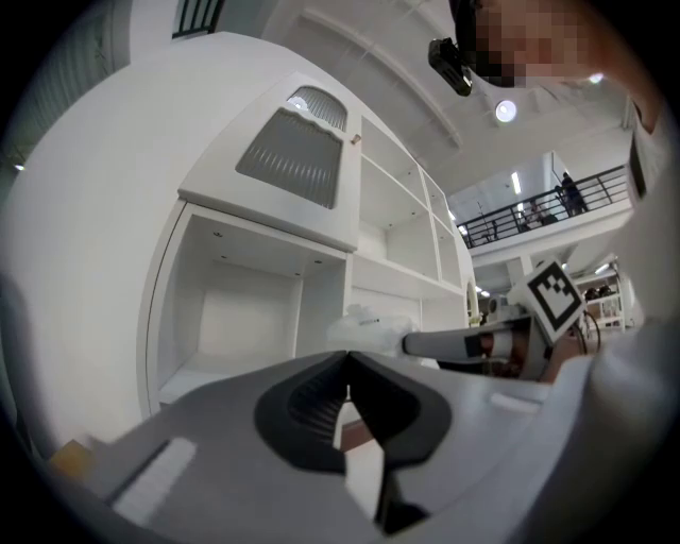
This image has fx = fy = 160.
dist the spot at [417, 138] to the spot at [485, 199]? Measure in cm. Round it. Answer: 276 cm.
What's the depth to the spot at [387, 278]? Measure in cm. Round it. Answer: 47 cm.
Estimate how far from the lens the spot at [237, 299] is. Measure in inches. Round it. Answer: 15 in.
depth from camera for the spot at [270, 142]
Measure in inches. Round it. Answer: 9 in.
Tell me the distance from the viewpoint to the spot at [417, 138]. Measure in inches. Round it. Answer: 142 in.
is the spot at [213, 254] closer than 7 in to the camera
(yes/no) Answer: No.
